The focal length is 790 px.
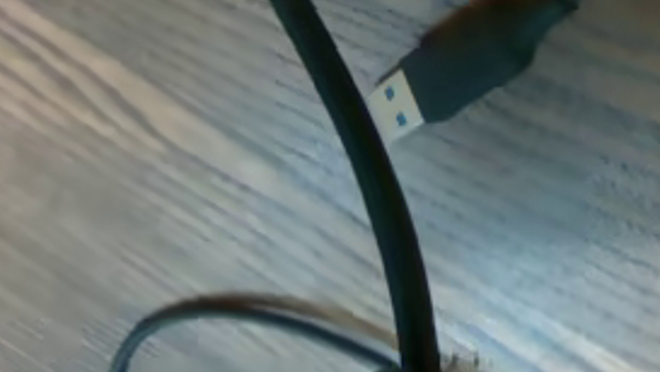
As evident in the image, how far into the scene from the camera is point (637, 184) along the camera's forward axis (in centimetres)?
15.3

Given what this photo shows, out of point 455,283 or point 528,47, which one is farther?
point 455,283

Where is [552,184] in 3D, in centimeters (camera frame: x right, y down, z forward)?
(4.7, 0.0, 16.1)

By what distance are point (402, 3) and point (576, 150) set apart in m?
0.05

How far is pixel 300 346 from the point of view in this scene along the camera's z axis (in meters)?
0.21

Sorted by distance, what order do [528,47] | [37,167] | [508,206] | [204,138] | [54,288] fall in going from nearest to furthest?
[528,47] → [508,206] → [204,138] → [37,167] → [54,288]

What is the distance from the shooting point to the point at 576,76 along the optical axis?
148 millimetres

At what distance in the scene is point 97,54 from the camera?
19.3 cm

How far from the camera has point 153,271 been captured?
0.22m

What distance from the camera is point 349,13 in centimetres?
16.1

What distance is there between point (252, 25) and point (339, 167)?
37 mm

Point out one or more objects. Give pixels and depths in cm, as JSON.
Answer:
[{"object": "USB plug", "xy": [455, 85], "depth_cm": 15.6}]

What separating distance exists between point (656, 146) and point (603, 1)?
31mm

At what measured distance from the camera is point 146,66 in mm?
189

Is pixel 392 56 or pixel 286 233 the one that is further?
pixel 286 233

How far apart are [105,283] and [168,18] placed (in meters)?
0.09

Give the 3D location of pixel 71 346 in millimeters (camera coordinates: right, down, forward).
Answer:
(-78, 49, 255)

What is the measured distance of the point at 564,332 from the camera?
0.18m
